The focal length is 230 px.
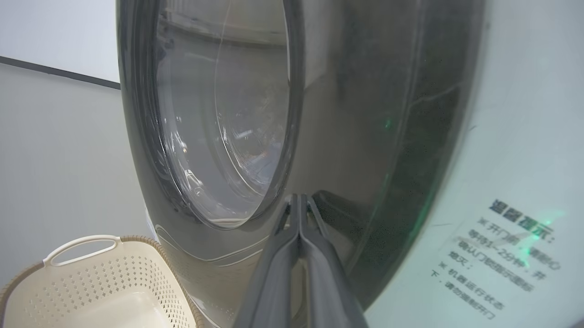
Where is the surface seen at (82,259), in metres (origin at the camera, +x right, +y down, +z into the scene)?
(-0.370, 0.174, 0.380)

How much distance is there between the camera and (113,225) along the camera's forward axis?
1.914 ft

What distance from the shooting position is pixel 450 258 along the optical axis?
0.089 m

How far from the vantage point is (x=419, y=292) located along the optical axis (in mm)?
99

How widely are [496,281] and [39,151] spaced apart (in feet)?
3.859

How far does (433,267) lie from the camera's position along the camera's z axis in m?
0.094

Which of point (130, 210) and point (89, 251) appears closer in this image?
point (89, 251)

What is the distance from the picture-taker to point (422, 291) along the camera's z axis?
9.7 centimetres

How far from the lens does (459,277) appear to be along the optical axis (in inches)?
3.37

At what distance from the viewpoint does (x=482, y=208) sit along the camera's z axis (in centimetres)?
8.0

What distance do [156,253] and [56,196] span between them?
48.8 centimetres

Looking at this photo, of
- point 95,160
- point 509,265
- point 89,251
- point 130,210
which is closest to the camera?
point 509,265

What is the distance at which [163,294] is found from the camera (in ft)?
1.276

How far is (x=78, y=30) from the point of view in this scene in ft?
4.029

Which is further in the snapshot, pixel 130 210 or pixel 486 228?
pixel 130 210

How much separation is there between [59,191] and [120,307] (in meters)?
0.442

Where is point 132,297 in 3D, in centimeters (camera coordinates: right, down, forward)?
(-32.6, 27.8, 44.6)

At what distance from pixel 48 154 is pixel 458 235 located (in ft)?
3.708

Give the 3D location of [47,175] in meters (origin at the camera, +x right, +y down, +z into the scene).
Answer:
(-0.760, 0.043, 0.665)

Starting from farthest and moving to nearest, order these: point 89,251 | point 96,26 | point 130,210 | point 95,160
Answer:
point 96,26
point 95,160
point 130,210
point 89,251

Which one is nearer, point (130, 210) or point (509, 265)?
point (509, 265)

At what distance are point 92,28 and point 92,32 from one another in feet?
0.057

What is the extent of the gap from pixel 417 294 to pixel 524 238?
5.0cm
